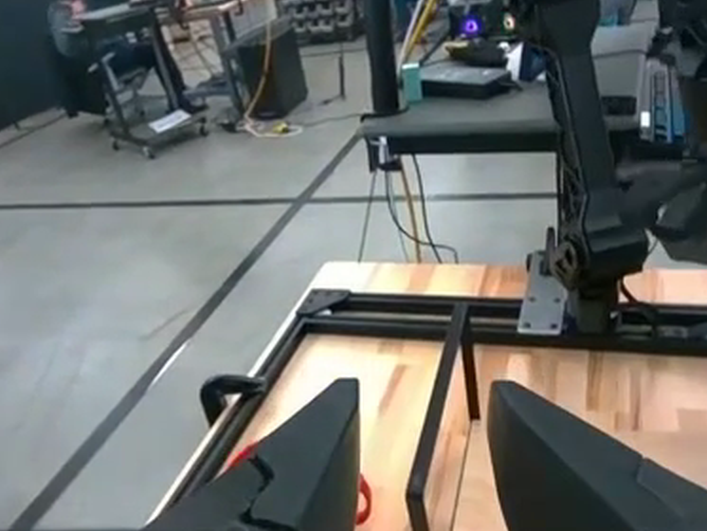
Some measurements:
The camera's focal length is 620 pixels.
Q: So which is further, pixel (x=467, y=88) or pixel (x=84, y=2)?
[1] pixel (x=467, y=88)
[2] pixel (x=84, y=2)
A: 2
Q: Could you work out the distance between pixel (x=472, y=57) and pixel (x=467, y=88)?
[1] 35.0 cm
[2] 21.9 cm
A: 2
Q: Depth estimate for pixel (x=237, y=406), please.
[1] 147.3 cm
[2] 71.1 cm
A: 2
Q: Find the distance between pixel (x=654, y=442) and the camera.
[1] 76.1 cm
[2] 51.9 cm
A: 2
Q: Tell me the distance between pixel (x=654, y=442) and pixel (x=421, y=107).
[1] 138.8 cm
[2] 77.2 cm
A: 2
Q: Camera distance of pixel (x=666, y=19)?
[1] 44.1 cm
[2] 67.7 cm
A: 1
Q: Let me know the depth of pixel (x=472, y=57).
[1] 60.7 cm
[2] 191.5 cm
[3] 89.0 cm
[4] 130.6 cm
A: 4
